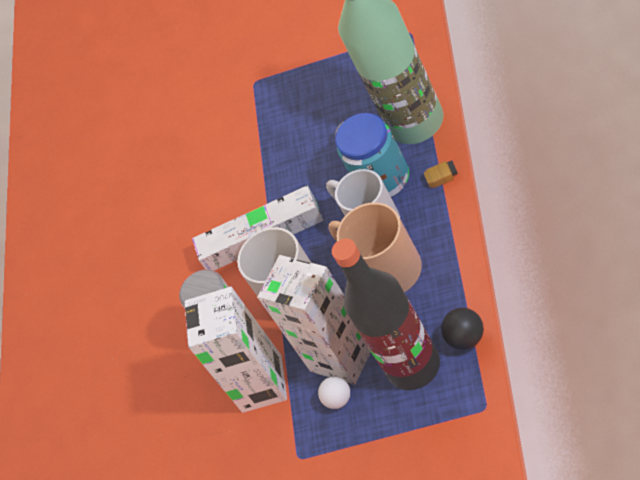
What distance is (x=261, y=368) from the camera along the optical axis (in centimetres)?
211.5

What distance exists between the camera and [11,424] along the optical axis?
2.32 metres

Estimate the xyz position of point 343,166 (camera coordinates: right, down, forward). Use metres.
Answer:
(0.035, -0.109, 2.375)

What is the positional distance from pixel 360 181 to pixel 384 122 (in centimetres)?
12.1

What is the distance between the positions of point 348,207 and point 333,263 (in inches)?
3.27

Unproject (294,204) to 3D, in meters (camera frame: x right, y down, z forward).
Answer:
(-0.037, -0.052, 2.318)

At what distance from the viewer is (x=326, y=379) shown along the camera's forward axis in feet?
7.02

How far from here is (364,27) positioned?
84.97 inches

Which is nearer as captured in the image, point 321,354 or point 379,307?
point 379,307

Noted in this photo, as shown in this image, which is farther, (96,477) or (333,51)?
(333,51)

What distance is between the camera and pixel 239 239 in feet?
7.60

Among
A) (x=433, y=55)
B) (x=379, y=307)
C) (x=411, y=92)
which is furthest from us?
(x=433, y=55)

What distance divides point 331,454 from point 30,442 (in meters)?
0.47

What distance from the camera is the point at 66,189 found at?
2536mm

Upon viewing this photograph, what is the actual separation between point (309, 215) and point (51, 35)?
27.28 inches

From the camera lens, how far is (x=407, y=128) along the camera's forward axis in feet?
7.62

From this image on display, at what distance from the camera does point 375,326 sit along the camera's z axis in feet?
6.54
